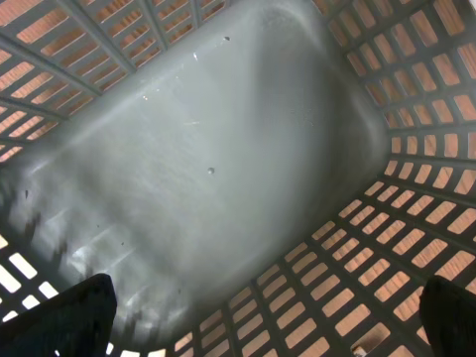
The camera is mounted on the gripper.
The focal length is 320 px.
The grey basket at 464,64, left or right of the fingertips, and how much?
14.6 centimeters right
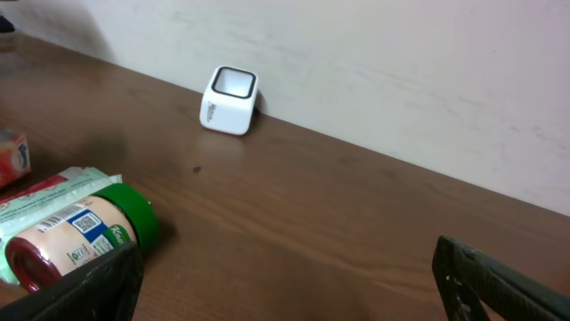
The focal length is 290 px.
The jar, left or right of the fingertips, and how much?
13.3 centimeters left
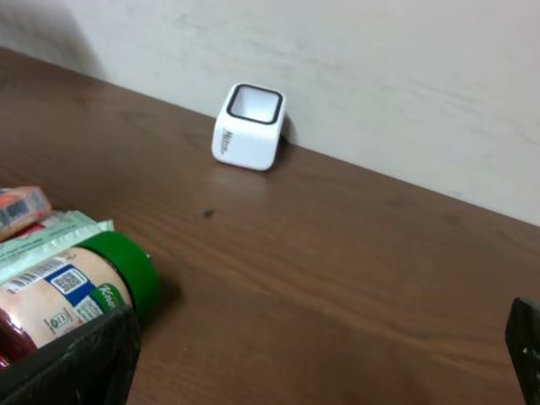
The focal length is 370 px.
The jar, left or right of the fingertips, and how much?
13.3 centimeters left
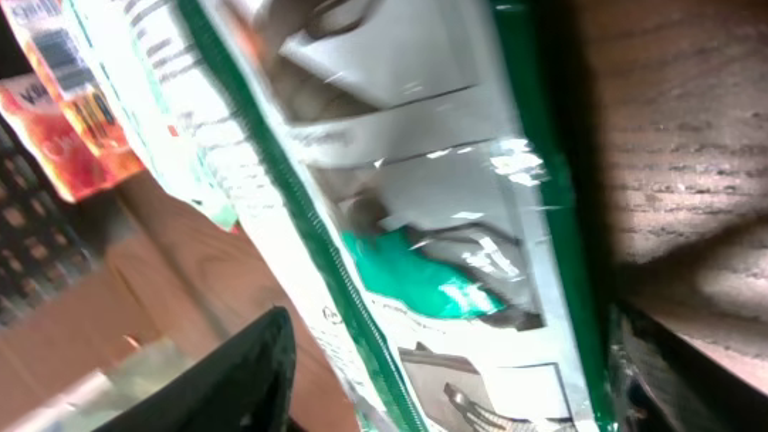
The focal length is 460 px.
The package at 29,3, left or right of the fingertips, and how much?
17.2 centimeters left
